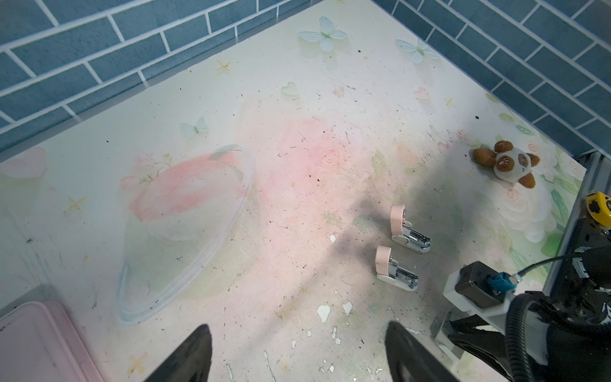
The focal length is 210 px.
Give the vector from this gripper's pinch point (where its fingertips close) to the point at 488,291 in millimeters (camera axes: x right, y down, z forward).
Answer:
(182, 22, 109)

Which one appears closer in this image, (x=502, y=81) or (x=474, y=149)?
(x=474, y=149)

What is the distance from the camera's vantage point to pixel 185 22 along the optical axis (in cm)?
38.7

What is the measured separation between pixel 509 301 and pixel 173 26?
590 mm

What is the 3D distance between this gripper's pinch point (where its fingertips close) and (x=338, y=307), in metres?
0.23

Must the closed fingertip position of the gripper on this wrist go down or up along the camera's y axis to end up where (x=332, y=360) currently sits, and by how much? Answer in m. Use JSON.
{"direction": "down", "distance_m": 0.134}

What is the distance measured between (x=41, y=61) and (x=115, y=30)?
0.333 feet

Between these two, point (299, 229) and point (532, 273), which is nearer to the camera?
point (299, 229)

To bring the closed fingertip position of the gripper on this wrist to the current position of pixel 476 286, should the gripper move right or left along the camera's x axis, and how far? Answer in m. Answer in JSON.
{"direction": "right", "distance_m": 0.173}

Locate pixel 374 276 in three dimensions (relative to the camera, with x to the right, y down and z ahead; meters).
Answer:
(0.117, 0.097, 0.324)

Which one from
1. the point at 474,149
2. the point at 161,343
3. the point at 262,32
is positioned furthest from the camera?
the point at 262,32

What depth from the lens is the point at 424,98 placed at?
1.554 feet

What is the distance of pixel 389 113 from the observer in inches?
17.41

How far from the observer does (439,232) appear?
1.203 ft

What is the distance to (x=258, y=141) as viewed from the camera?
37.5 cm

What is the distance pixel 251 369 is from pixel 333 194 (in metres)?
0.26

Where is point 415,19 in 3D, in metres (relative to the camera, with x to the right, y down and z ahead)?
(0.324, -0.484, 0.591)

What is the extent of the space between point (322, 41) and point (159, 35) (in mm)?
325

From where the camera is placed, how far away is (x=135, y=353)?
25.3 centimetres

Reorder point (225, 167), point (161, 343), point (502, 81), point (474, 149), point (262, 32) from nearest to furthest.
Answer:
1. point (161, 343)
2. point (225, 167)
3. point (474, 149)
4. point (262, 32)
5. point (502, 81)

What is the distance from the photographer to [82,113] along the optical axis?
1.196 feet

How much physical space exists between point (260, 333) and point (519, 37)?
30.16 inches

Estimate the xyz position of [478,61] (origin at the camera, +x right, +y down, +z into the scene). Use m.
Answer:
(0.462, -0.351, 0.549)

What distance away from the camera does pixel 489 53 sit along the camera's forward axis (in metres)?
0.53

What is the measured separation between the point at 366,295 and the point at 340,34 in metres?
0.54

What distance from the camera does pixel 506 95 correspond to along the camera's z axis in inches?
21.62

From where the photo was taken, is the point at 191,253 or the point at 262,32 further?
the point at 262,32
